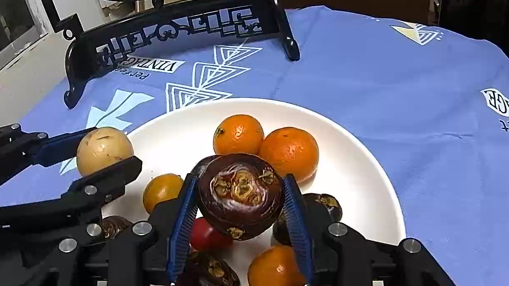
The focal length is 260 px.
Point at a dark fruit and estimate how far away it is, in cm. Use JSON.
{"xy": [240, 195], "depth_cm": 10.4}
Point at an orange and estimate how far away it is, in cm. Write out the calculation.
Location: (291, 150)
Edge pixels: (262, 144), (318, 161)
Apparent size = √((318 − 262)² + (161 − 144)²) = 59 px
Actual size ≈ 4.4 cm
Distance from the camera = focal length × actual size ÷ apparent size = 260 × 4.4 ÷ 59 = 19.4 cm
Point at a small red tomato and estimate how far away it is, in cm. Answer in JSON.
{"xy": [205, 239], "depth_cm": 14.9}
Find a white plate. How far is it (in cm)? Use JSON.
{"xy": [173, 141], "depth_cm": 24.0}
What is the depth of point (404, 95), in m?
0.255
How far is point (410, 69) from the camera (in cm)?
28.8
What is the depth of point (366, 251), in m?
0.064
